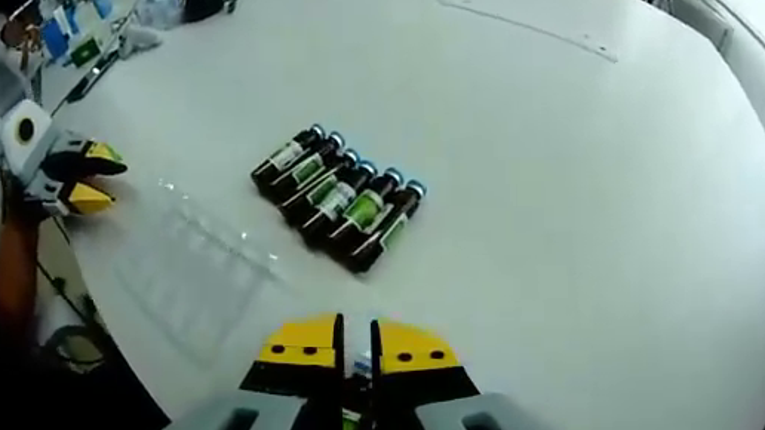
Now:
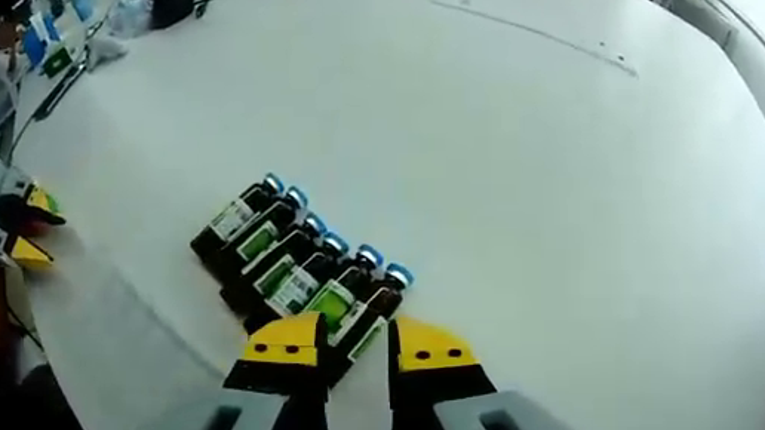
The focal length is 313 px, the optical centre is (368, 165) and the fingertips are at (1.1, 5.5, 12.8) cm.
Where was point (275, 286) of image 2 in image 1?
[323, 196]
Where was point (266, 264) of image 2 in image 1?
[315, 182]
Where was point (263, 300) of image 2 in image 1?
[314, 206]
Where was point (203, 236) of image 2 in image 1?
[262, 168]
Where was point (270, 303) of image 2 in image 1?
[320, 207]
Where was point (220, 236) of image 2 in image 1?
[276, 166]
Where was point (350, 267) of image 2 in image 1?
[380, 183]
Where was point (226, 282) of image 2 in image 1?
[282, 200]
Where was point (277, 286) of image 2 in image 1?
[326, 196]
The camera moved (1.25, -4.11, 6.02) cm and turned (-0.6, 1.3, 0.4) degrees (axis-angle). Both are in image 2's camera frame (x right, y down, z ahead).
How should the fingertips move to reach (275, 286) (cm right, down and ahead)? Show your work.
In image 1: (323, 196)
Lens distortion: too large to triangulate
Estimated depth ~ 14.3 cm
Right of the camera ~ -4.7 cm
Down from the camera ~ 6.1 cm
Offset = (right, down, depth) - fingertips = (-4.7, 6.1, 14.3) - (1.1, 5.5, 12.8) = (-5.8, 0.6, 1.5) cm
Between the fingers? no
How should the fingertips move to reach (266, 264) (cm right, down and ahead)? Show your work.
In image 1: (315, 182)
Lens distortion: too large to triangulate
Estimated depth ~ 15.0 cm
Right of the camera ~ -5.3 cm
Down from the camera ~ 5.1 cm
Offset = (right, down, depth) - fingertips = (-5.3, 5.1, 15.0) - (1.1, 5.5, 12.8) = (-6.4, -0.4, 2.2) cm
Between the fingers? no
